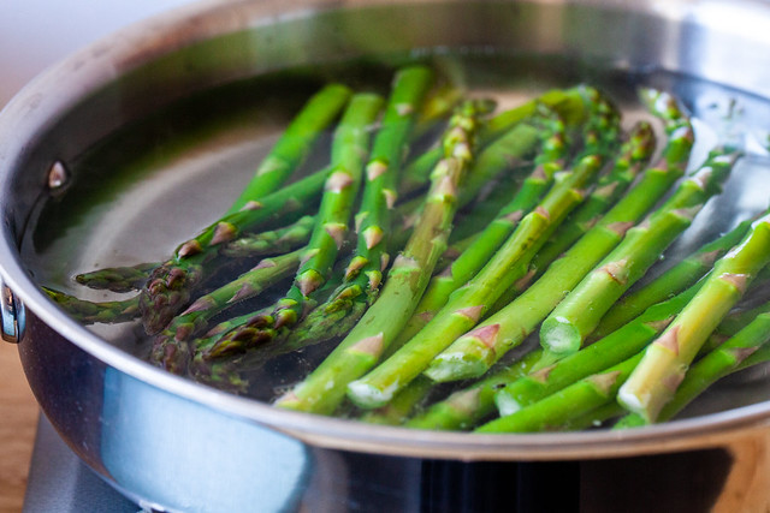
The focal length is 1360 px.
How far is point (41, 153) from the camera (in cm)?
48.0
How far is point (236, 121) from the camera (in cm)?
55.6
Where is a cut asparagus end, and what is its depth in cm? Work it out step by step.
Pixel: (460, 364)
Edges: (425, 374), (490, 351)
Apparent size = √((490 − 425)² + (374 − 351)²) = 69 px
True size ≈ 2.0 cm
Distance from the camera = focal length × true size ÷ apparent size = 1360 × 2.0 ÷ 69 = 39.4 cm
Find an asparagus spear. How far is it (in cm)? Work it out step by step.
Pixel: (397, 280)
Edges: (320, 412), (489, 107)
Apparent size = √((489 − 320)² + (412 − 107)²) = 349 px
True size ≈ 10.9 cm
Distance from the camera = focal length × true size ÷ apparent size = 1360 × 10.9 ÷ 349 = 42.5 cm
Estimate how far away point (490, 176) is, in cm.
51.1
